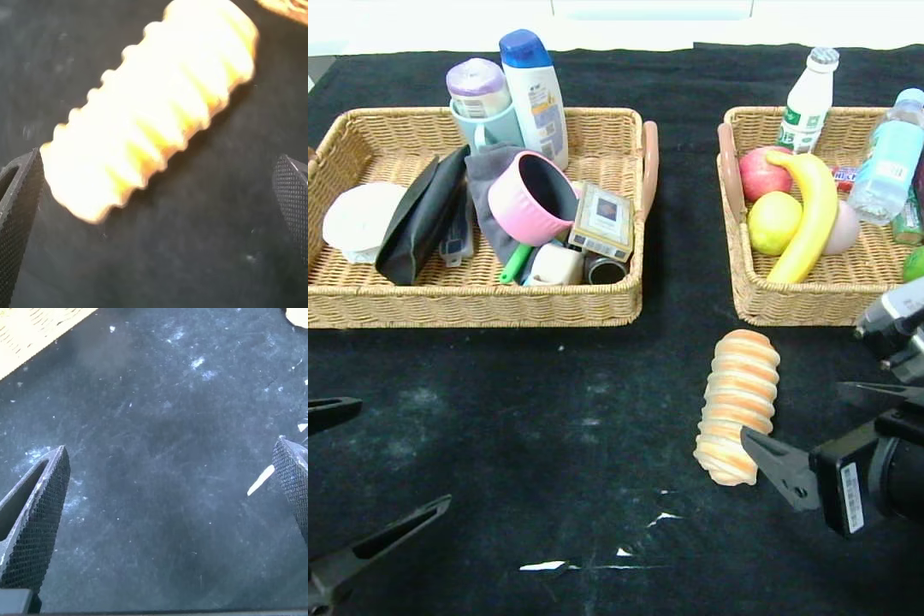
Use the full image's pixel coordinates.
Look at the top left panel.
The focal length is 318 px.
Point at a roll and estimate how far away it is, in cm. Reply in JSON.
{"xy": [151, 107], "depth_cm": 16.7}
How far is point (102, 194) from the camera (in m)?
0.171
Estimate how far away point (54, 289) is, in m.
0.200
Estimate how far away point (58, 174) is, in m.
0.175
